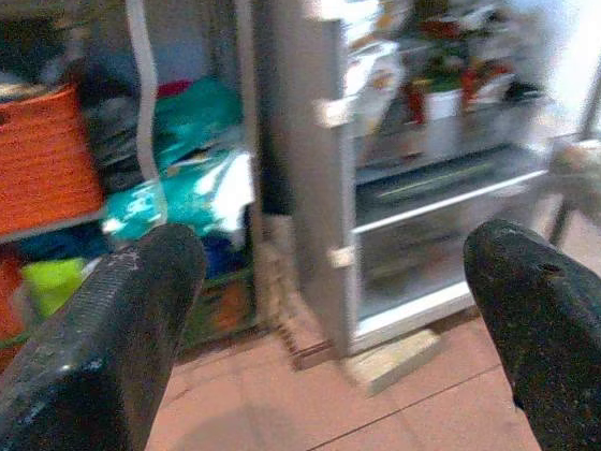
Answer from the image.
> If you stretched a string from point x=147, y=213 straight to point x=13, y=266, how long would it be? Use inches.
10.4
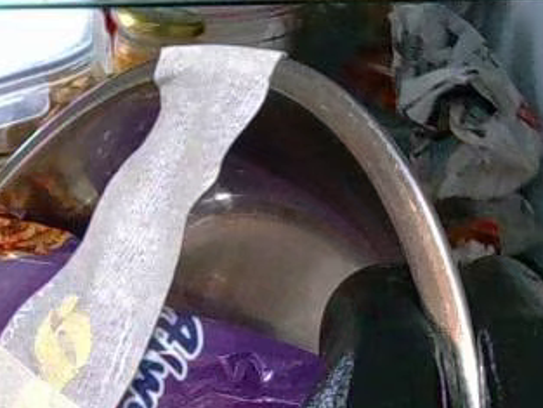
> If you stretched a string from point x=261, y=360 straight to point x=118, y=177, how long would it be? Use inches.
1.8
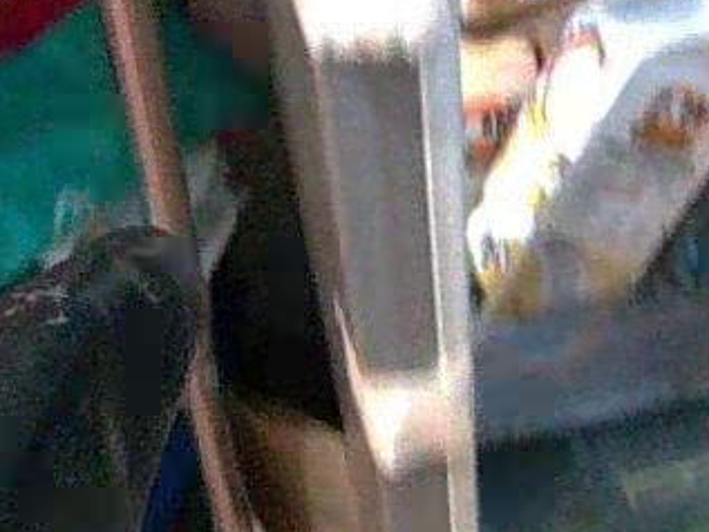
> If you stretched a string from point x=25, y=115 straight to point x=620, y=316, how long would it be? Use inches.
14.3
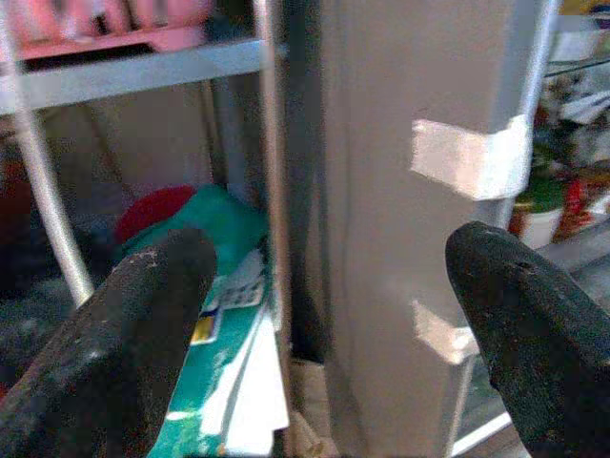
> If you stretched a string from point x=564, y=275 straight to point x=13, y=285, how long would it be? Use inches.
17.1
